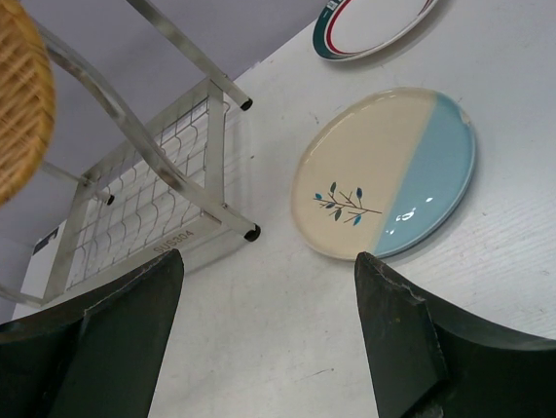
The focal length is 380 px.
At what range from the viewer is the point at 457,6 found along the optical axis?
1.481 ft

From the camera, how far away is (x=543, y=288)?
26.6cm

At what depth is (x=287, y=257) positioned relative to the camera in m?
0.43

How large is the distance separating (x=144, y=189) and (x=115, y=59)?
235 mm

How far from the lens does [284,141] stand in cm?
53.6

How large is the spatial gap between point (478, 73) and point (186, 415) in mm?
478

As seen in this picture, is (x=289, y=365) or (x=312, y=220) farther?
(x=312, y=220)

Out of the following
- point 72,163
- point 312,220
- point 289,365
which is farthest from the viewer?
point 72,163

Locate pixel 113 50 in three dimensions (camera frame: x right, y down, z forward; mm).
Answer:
(-286, -276, 670)

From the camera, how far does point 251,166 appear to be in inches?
21.94

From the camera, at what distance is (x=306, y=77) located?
1.897 feet

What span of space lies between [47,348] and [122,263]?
475 mm

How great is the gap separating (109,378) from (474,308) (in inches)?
10.98

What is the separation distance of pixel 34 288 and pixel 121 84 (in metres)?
0.50

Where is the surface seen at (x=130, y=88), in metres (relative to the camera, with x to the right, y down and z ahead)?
(-0.277, -0.227, 0.726)

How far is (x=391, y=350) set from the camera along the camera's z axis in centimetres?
10.0

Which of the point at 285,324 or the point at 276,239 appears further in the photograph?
the point at 276,239

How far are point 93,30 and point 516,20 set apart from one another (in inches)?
24.23

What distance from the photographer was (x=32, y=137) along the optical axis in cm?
23.2

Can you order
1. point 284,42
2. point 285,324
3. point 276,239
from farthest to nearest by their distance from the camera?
1. point 284,42
2. point 276,239
3. point 285,324

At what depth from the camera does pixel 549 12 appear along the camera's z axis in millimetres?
369

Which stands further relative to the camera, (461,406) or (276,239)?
(276,239)

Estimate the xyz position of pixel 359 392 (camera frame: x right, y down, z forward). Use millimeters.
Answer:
(68, 153, 311)
